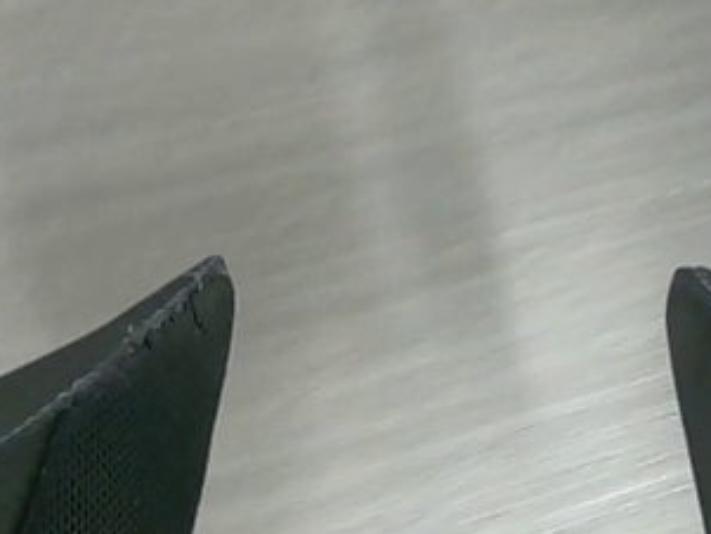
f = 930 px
closer to camera: the spot at (225, 190) or the spot at (709, 480)? Format: JSON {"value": "spot at (709, 480)"}
closer to camera: the spot at (180, 298) or the spot at (322, 417)? Format: JSON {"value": "spot at (180, 298)"}
closer to camera: the spot at (286, 53) or the spot at (709, 320)? Format: JSON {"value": "spot at (709, 320)"}
Determine the distance from the spot at (709, 480) to the spot at (603, 405). (in centimetres) Format: JSON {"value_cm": 15.9}
Tell me the distance between the spot at (286, 53) and the spot at (180, 298). (in centimetres) Format: JSON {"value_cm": 15.6}
What's the distance from my viewpoint to the spot at (603, 405)? (in centimetres) Format: JSON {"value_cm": 28.1}
